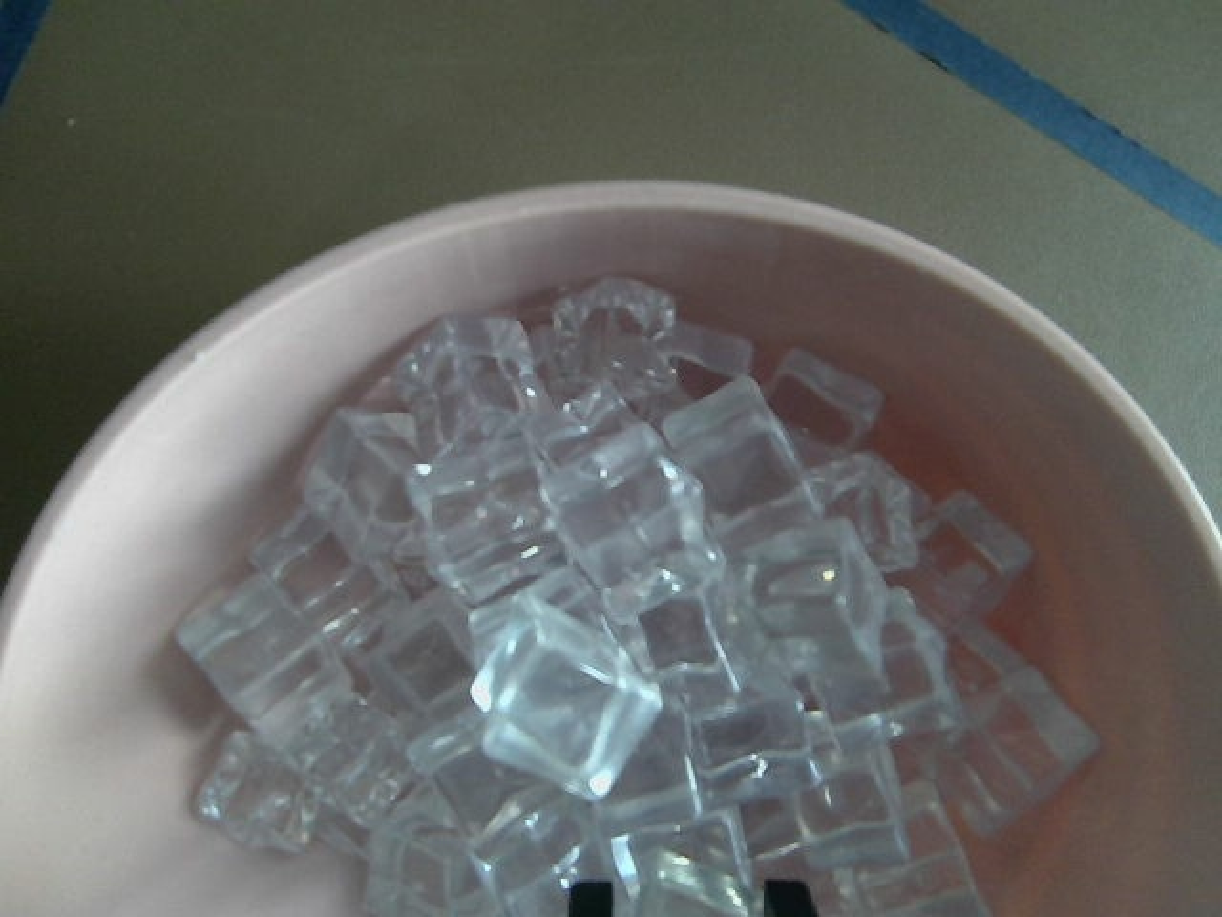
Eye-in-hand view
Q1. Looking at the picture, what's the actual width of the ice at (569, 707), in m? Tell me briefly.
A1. It's about 0.027 m across.

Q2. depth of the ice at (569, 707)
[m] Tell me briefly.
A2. 0.136 m from the camera.

